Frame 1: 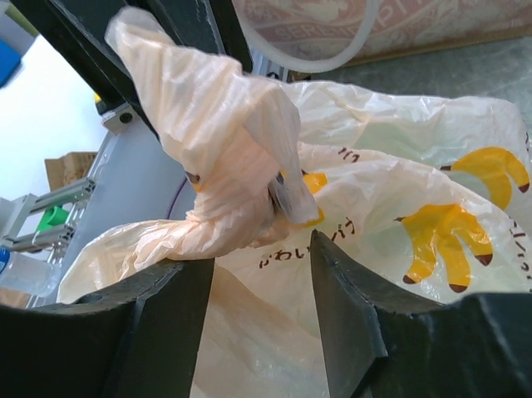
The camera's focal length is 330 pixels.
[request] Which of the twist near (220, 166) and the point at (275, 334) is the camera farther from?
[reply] point at (275, 334)
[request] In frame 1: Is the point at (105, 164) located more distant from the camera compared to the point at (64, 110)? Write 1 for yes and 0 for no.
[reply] 0
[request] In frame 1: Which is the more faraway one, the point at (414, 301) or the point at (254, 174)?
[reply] point at (254, 174)
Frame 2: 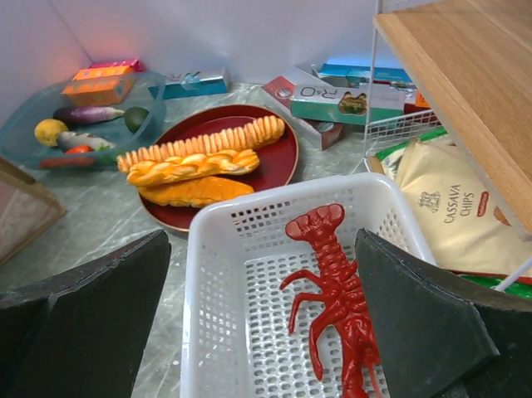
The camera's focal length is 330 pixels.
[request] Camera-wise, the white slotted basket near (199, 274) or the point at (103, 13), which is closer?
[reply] white slotted basket near (199, 274)
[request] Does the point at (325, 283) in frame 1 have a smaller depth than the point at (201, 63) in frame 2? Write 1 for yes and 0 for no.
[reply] 1
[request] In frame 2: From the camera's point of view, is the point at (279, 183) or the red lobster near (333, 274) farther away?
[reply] point at (279, 183)
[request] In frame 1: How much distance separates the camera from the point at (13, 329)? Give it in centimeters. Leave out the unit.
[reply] 4.0
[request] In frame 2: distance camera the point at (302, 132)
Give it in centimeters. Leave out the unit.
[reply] 60.4
